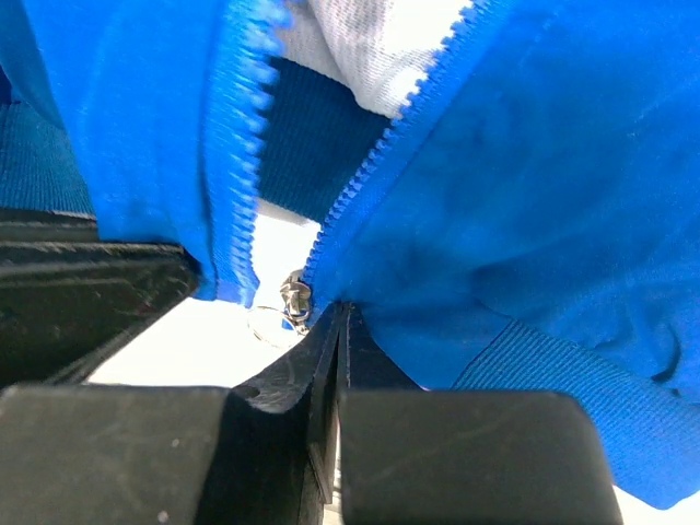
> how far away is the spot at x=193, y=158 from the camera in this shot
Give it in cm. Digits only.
7.4
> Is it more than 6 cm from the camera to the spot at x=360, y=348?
yes
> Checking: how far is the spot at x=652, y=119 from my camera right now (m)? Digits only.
0.105
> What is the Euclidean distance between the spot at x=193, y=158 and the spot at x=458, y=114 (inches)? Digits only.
2.7
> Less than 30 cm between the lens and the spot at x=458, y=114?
yes
